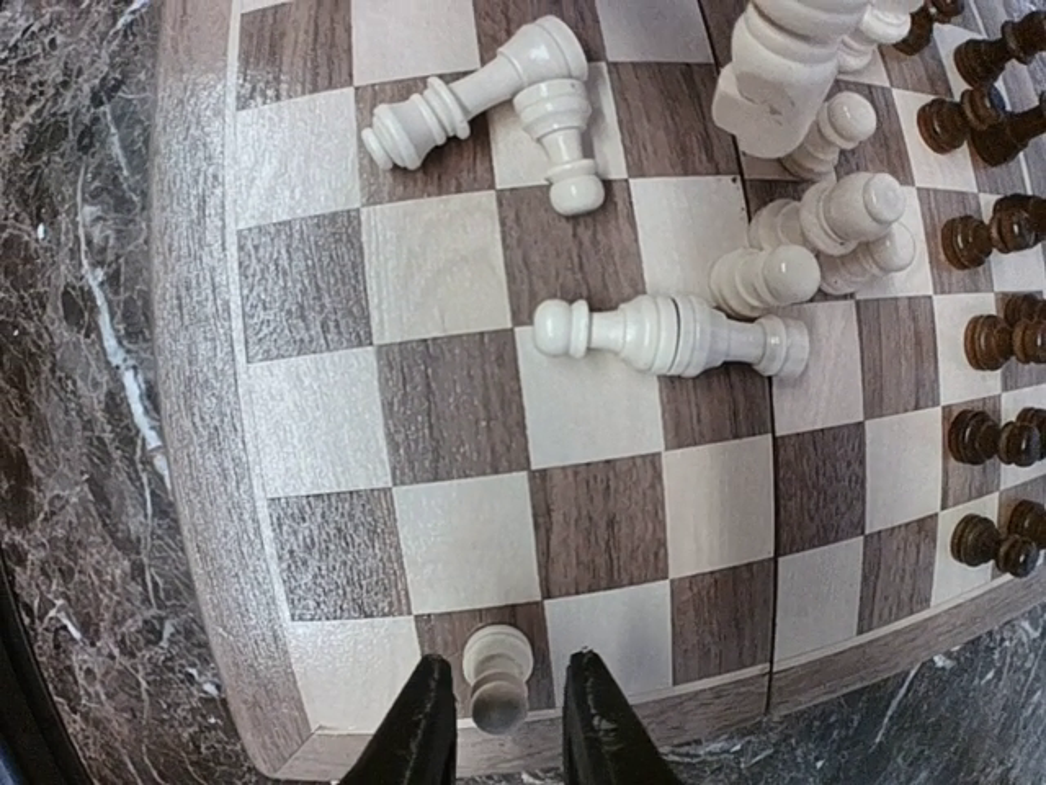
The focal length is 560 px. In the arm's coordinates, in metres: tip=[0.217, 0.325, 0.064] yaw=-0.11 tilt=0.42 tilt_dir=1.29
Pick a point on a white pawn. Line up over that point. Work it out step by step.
White pawn: at (496, 674)
Going straight down, the gripper lands at: (507, 661)
Error right in the image ≈ -0.003 m
Error up in the image ≈ -0.003 m
Image right, in the arm's axes = (cos(yaw), sin(yaw)) = (cos(-0.11), sin(-0.11)) = (0.994, -0.110)
Image up, in the arm's axes = (-sin(yaw), cos(yaw)) = (0.110, 0.994)
Move = error right × image right + error up × image up = -0.003 × (0.994, -0.110) + (-0.003) × (0.110, 0.994) = (-0.003, -0.003) m
Target = tip + move = (0.217, 0.325) + (-0.003, -0.003) = (0.214, 0.322) m
Distance to move = √((-0.003)² + (-0.003)²) = 0.004 m
Already lined up (within 0.02 m)? 0.004 < 0.02, so yes
